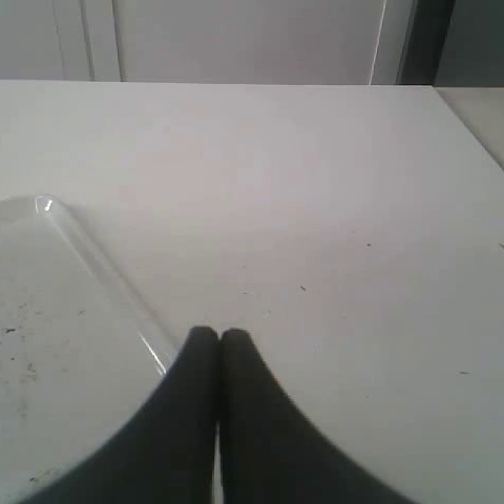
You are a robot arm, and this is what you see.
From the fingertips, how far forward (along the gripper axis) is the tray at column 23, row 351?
Roughly 17.2 centimeters ahead of the tips.
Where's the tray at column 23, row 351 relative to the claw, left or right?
Easy: left.
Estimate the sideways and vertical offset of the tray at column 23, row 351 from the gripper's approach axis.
Move 11.6 centimeters to the left and 10.7 centimeters down.
